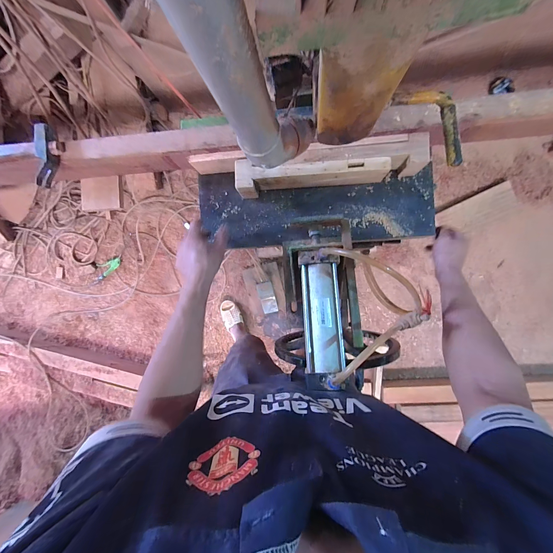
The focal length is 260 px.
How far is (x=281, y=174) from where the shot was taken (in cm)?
51.6

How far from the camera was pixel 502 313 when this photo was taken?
118.8 centimetres

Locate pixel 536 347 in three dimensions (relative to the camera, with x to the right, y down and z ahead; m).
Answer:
(1.215, 0.332, 1.194)

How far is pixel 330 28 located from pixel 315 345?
39.5cm

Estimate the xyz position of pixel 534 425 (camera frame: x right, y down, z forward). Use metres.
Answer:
(0.269, 0.155, 0.266)

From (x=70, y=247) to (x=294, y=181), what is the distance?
1407 millimetres

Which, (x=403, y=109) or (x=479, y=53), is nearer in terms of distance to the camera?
(x=403, y=109)

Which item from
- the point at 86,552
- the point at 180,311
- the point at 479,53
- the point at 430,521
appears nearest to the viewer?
the point at 86,552

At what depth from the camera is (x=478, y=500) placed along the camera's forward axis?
196 millimetres

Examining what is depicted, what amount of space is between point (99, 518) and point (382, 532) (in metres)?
0.172

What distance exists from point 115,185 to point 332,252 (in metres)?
0.556

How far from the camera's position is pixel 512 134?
0.501m

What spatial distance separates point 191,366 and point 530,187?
1.616 metres

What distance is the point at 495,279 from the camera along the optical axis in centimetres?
118.6

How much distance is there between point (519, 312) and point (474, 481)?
53.78 inches

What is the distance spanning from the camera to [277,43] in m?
0.167

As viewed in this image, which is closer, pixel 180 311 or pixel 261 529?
pixel 261 529

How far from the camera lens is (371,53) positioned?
0.603ft

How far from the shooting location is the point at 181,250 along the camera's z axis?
0.490m

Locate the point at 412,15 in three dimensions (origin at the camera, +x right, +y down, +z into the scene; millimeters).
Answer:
(83, -160, 156)

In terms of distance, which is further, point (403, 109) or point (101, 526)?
point (403, 109)

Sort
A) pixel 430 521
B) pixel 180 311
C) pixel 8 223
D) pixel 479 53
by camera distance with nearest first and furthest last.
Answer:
pixel 430 521
pixel 180 311
pixel 479 53
pixel 8 223

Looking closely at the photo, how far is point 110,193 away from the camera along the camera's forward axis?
63.2 centimetres
